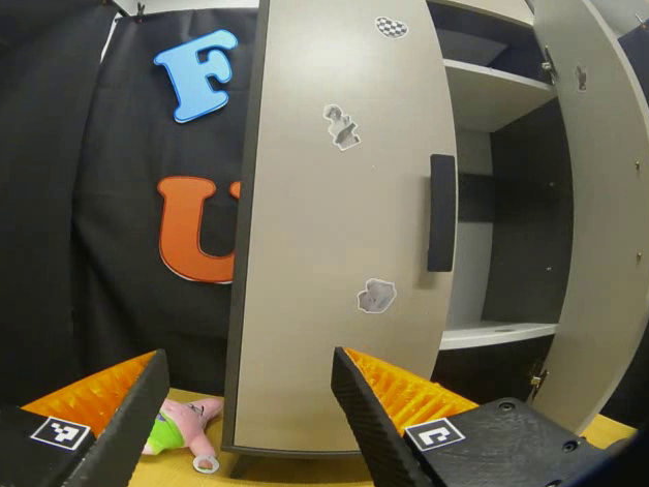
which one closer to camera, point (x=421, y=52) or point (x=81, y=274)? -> point (x=421, y=52)
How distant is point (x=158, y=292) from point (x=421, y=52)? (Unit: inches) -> 33.0 inches
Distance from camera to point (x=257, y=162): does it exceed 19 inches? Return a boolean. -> false
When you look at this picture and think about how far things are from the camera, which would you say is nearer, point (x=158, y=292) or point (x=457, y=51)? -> point (x=457, y=51)
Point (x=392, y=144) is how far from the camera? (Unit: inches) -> 14.1 inches
